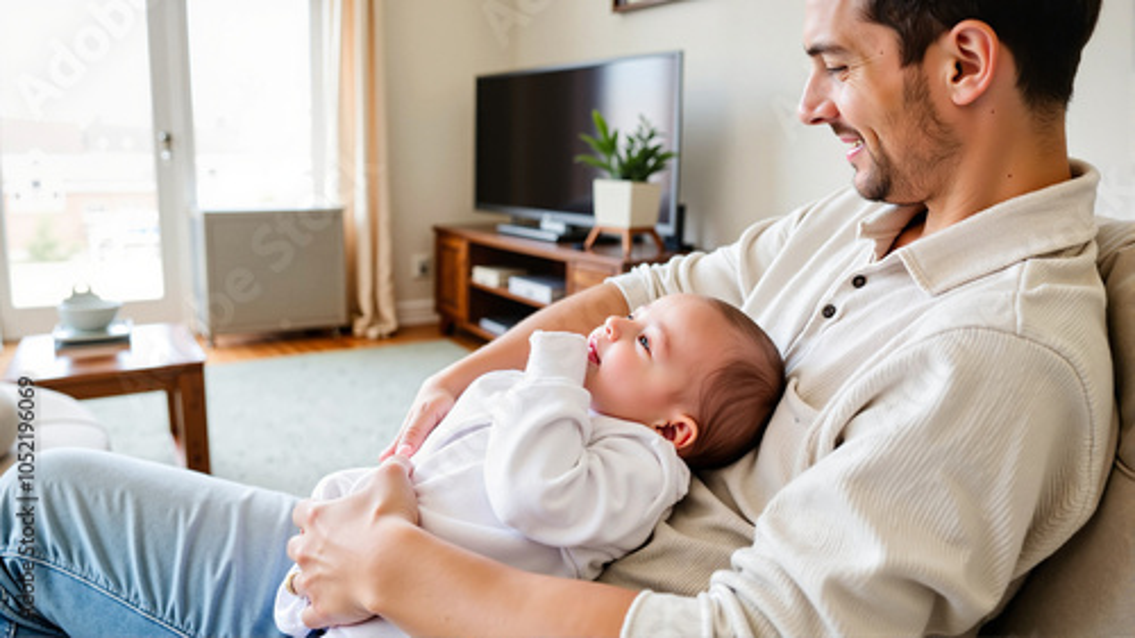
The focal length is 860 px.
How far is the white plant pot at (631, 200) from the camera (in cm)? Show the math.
Edge pixels: (593, 202), (661, 202)
True size ≈ 27.2 cm
Apparent size = 661 − 593 = 68 px
Depth = focal length × true size ÷ apparent size = 860 × 27.2 ÷ 68 = 344.0 cm
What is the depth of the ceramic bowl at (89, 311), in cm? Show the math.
Edge pixels: (58, 307), (120, 307)
True size ≈ 17.7 cm
Apparent size = 120 − 58 = 62 px
Depth = focal length × true size ÷ apparent size = 860 × 17.7 ÷ 62 = 245.5 cm
